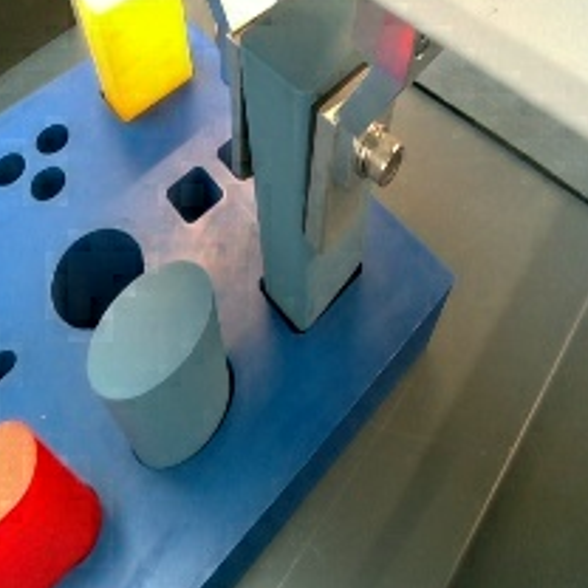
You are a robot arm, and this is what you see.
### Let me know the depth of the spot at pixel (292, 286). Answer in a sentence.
Its depth is about 17.5 cm.

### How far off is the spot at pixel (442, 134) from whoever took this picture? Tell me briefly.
Close to 31.5 cm.

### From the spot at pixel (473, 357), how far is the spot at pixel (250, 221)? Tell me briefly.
13.1 cm or so.

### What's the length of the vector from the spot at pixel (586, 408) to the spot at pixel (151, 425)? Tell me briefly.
Looks like 18.0 cm.

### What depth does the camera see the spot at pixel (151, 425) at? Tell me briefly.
Roughly 13.9 cm.

